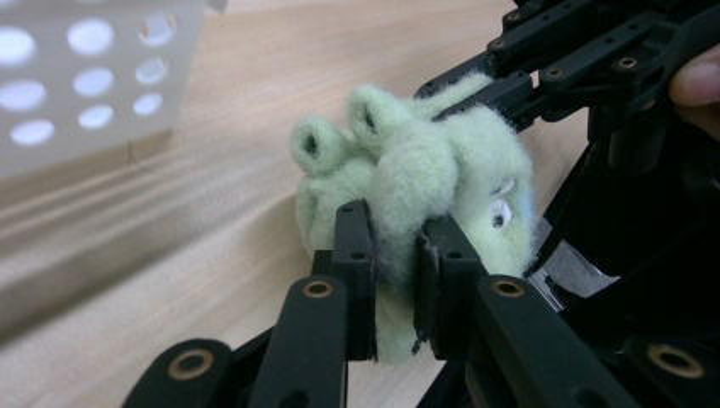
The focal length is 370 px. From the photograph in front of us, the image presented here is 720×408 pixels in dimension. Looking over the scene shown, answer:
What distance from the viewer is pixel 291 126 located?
17.0 centimetres

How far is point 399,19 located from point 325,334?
0.855 ft

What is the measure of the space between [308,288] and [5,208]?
9.7 centimetres

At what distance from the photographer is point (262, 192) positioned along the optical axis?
147 mm

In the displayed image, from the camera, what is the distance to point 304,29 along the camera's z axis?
0.676 feet

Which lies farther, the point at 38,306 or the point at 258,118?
the point at 258,118

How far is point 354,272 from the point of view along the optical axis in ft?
0.241

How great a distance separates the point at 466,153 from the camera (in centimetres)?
9.0

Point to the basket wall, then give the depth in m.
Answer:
[94, 77], 0.091 m

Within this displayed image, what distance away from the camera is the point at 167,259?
4.67 inches

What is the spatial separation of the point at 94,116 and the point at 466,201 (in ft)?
0.348

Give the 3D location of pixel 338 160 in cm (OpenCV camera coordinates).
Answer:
(-0.6, -1.3, 11.0)

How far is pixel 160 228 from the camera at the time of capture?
122 mm

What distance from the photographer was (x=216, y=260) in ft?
0.414

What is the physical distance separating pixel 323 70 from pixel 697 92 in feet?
0.527

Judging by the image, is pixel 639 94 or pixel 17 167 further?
pixel 639 94

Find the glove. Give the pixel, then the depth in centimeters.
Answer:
(425,170), 8.6 centimeters

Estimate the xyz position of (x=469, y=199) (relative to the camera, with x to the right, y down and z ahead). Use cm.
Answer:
(2.9, -0.1, 9.8)
